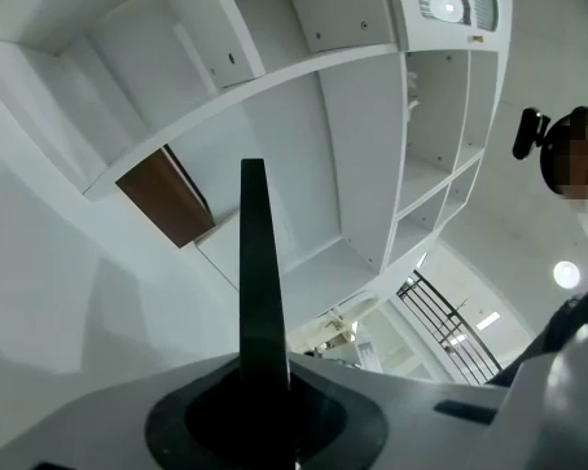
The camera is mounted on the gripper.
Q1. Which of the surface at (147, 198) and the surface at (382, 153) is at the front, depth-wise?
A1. It looks like the surface at (147, 198) is nearer.

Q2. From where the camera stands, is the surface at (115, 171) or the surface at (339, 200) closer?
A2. The surface at (115, 171) is in front.

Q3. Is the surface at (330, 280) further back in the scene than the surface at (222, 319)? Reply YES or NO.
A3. YES

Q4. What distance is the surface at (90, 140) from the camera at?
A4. It's roughly 18.3 cm from the lens.

